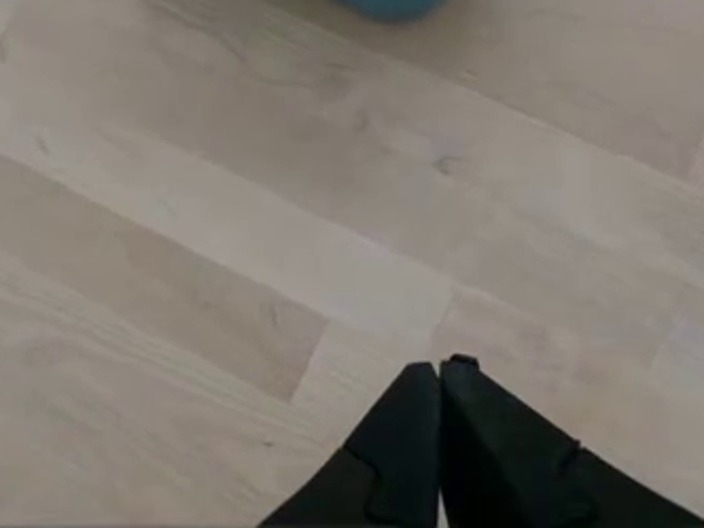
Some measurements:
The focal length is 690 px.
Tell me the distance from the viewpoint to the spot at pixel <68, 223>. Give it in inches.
The z-distance from the camera to the spot at pixel <68, 223> is 15.0 inches.

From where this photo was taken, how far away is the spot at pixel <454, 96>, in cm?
The z-distance from the camera to the spot at pixel <454, 96> is 36.1 centimeters.

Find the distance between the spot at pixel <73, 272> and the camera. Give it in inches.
Seen from the camera, the spot at pixel <73, 272> lies at a depth of 14.8 inches.

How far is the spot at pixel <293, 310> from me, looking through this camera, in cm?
Measured from the camera, the spot at pixel <293, 310> is 35.6 centimeters away.

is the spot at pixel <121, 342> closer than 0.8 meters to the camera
yes

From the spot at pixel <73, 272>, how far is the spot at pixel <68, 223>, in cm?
The real-world distance between the spot at pixel <73, 272> and the spot at pixel <68, 223> is approximately 2.8 centimeters.

